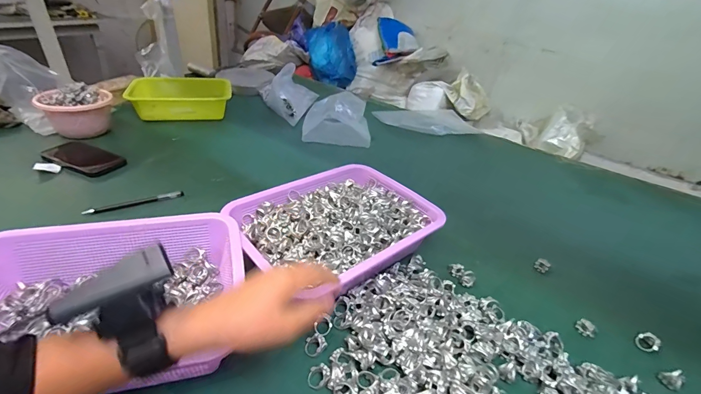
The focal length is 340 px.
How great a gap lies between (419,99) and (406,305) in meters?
1.495

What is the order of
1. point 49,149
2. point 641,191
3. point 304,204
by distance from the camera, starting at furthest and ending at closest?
point 641,191, point 49,149, point 304,204

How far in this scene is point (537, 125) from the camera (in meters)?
1.714

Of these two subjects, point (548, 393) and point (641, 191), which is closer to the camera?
point (548, 393)

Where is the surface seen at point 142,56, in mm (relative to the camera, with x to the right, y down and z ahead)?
(-613, -415, 976)

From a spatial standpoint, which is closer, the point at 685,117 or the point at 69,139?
the point at 69,139

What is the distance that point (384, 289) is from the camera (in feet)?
1.521

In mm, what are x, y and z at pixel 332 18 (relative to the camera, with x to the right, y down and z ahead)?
(-108, -1067, 2005)

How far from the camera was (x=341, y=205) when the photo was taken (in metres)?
0.545

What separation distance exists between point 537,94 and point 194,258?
74.75 inches

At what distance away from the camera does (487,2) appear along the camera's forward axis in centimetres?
162.2

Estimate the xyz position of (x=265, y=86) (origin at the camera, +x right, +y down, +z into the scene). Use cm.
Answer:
(-28.6, -37.1, 111.8)

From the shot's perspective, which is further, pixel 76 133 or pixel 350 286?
pixel 76 133

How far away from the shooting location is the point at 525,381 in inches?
16.12

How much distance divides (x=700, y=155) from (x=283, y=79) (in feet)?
5.943

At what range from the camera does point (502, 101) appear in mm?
1893

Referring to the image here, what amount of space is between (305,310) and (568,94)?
76.57 inches

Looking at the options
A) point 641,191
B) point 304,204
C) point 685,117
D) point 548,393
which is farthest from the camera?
point 685,117

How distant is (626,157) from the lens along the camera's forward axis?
1.700 metres

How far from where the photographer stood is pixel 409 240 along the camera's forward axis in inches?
18.97

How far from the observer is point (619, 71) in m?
1.570

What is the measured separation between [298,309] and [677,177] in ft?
6.710

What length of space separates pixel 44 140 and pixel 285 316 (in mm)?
830
